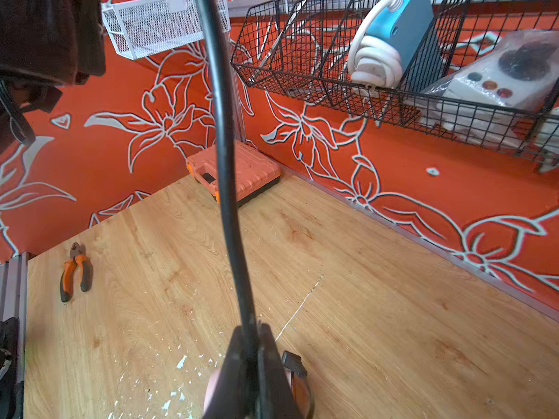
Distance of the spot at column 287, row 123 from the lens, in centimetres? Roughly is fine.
Roughly 69 cm
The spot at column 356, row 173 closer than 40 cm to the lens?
No
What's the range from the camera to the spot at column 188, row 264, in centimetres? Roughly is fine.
Roughly 51 cm
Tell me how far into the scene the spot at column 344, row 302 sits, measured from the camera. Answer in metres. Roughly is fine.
Roughly 0.44 m
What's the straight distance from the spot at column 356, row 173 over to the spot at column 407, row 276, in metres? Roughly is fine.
Roughly 0.24 m
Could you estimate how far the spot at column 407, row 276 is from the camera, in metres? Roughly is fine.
Roughly 0.47 m
